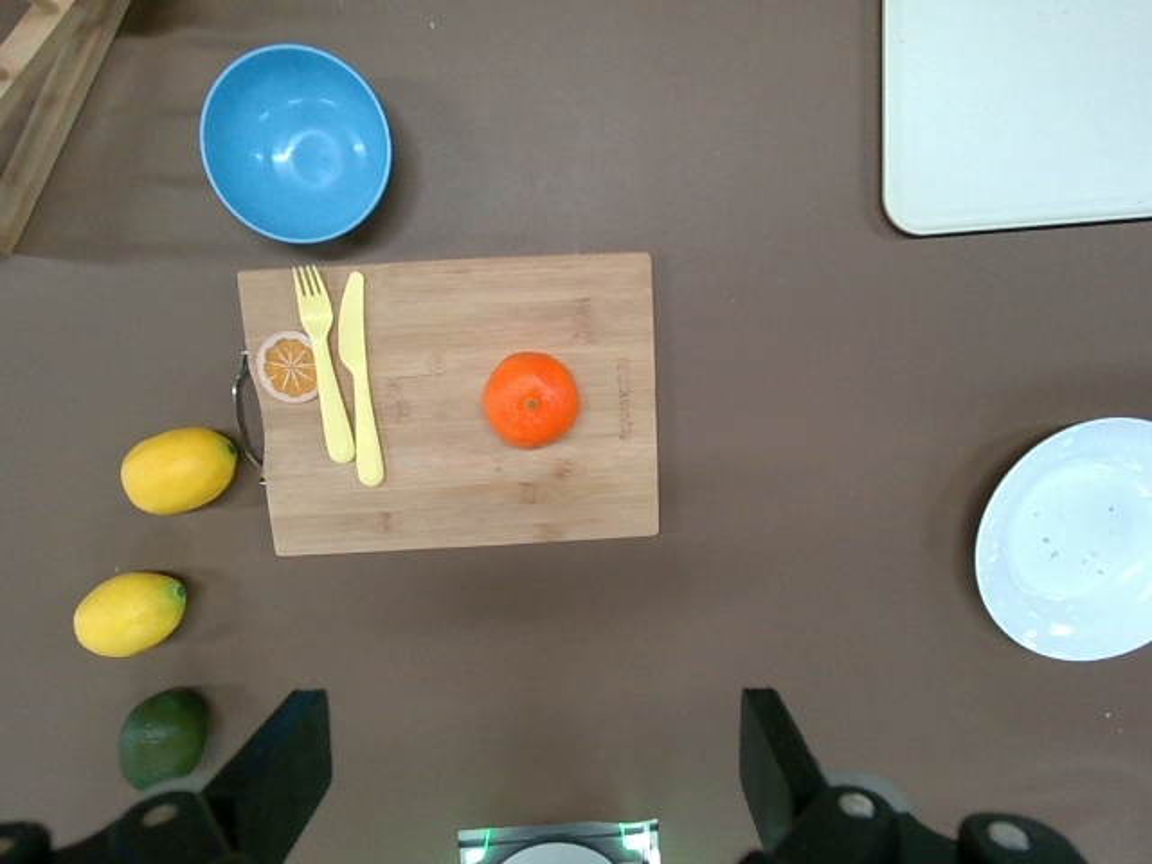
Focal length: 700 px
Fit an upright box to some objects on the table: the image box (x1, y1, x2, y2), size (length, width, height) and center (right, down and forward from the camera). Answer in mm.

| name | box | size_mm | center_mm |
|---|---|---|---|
| blue bowl | [200, 45, 392, 243] | [134, 127, 51] | [-206, -212, 530] |
| yellow lemon | [121, 427, 238, 515] | [77, 62, 57] | [-311, 27, 563] |
| yellow lemon | [74, 572, 185, 657] | [74, 62, 58] | [-364, 145, 580] |

